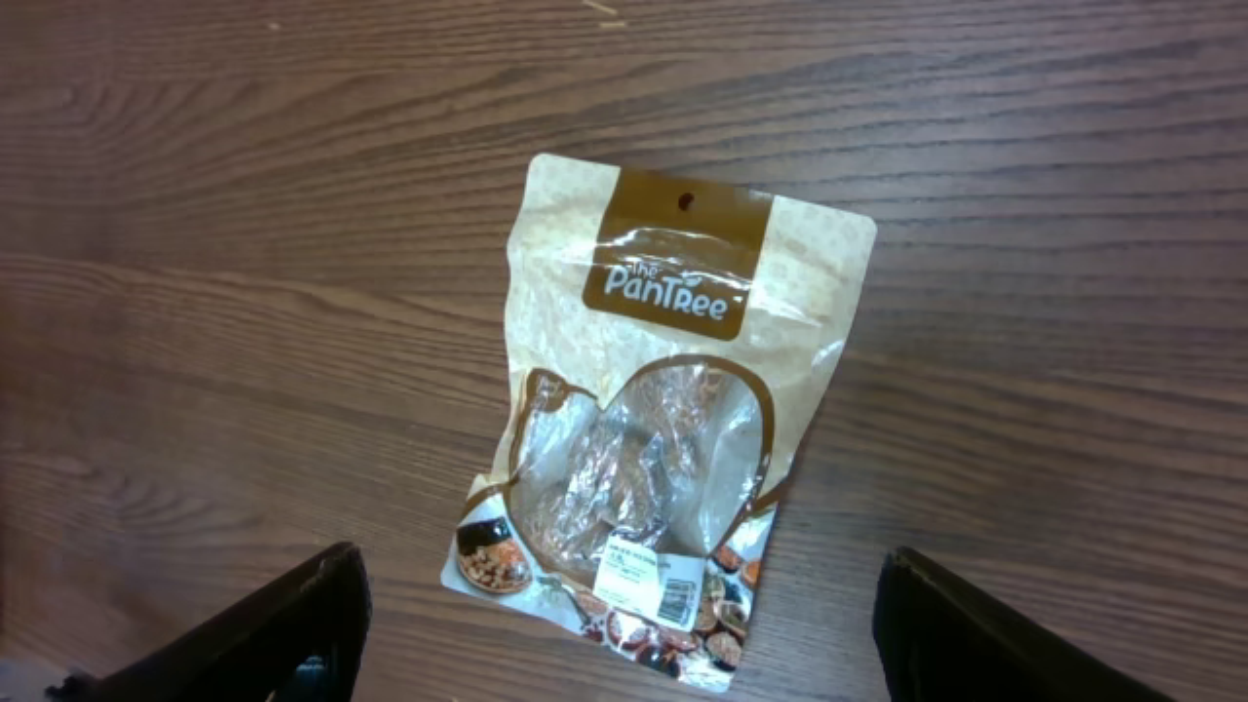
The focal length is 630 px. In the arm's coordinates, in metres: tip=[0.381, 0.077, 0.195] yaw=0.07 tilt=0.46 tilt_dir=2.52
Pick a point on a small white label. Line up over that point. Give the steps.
Small white label: at (648, 584)
Where the gripper would land: (779, 370)
Error right in the image ≈ -0.053 m
Error up in the image ≈ -0.103 m
Image right, in the arm's axes = (cos(yaw), sin(yaw)) = (cos(0.07), sin(0.07)) = (0.998, 0.070)
Image up, in the arm's axes = (-sin(yaw), cos(yaw)) = (-0.070, 0.998)
Move = error right · image right + error up · image up = -0.053 · (0.998, 0.070) + (-0.103) · (-0.070, 0.998) = (-0.046, -0.107) m
New position = tip + move = (0.381, 0.077) + (-0.046, -0.107) = (0.335, -0.030) m
Length of the move = √((-0.046)² + (-0.107)²) = 0.116 m
Already lined up (within 0.02 m)? 0.116 ≥ 0.02, so no
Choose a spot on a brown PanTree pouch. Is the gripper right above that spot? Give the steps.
Brown PanTree pouch: at (683, 299)
Where the gripper would land: (779, 370)
Error right in the image ≈ -0.040 m
Error up in the image ≈ 0.029 m
Image right, in the arm's axes = (cos(yaw), sin(yaw)) = (cos(0.07), sin(0.07)) = (0.998, 0.070)
Image up, in the arm's axes = (-sin(yaw), cos(yaw)) = (-0.070, 0.998)
Move = error right · image right + error up · image up = -0.040 · (0.998, 0.070) + 0.029 · (-0.070, 0.998) = (-0.042, 0.026) m
New position = tip + move = (0.381, 0.077) + (-0.042, 0.026) = (0.339, 0.103) m
Length of the move = √((-0.042)² + 0.026²) = 0.049 m
Lined up (within 0.02 m)? 0.049 ≥ 0.02, so no
